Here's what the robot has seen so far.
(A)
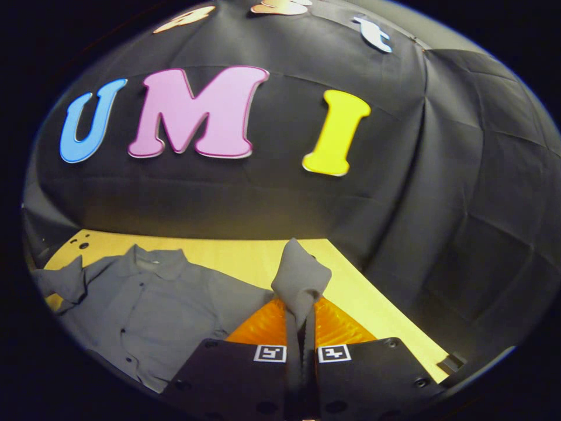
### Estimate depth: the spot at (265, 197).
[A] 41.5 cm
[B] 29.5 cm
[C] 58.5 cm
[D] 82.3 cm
C

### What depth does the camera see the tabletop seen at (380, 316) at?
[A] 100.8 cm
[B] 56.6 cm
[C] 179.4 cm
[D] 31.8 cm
D

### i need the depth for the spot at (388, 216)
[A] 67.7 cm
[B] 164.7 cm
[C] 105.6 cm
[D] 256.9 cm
A

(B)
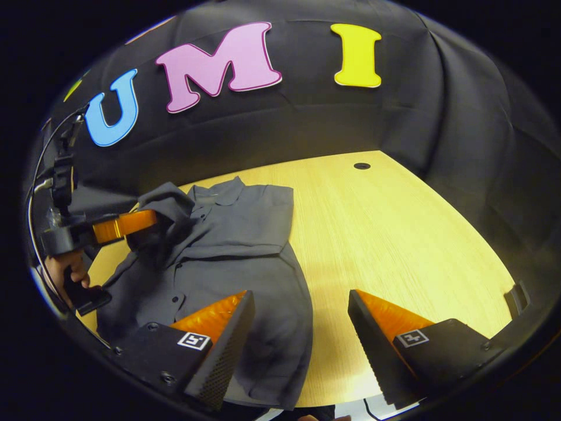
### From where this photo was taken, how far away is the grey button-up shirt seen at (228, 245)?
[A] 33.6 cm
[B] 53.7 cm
A

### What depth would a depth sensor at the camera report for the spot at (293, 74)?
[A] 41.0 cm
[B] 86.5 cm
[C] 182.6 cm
A

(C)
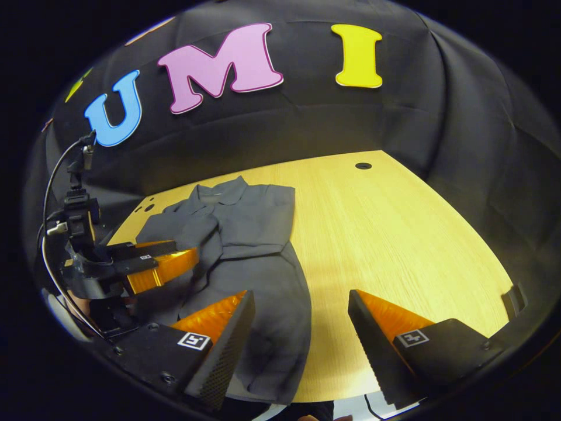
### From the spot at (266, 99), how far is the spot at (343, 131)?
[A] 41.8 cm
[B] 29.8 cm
B

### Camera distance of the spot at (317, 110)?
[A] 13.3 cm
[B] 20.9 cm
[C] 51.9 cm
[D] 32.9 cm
C

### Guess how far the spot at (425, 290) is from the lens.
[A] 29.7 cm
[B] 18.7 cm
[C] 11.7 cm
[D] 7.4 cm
B

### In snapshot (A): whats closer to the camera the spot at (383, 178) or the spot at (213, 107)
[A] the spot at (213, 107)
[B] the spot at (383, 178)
A

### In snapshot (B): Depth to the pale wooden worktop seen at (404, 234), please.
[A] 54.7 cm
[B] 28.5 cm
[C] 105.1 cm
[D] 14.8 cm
B

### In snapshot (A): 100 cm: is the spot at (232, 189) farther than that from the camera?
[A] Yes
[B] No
B

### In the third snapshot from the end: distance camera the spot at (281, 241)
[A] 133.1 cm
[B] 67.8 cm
B

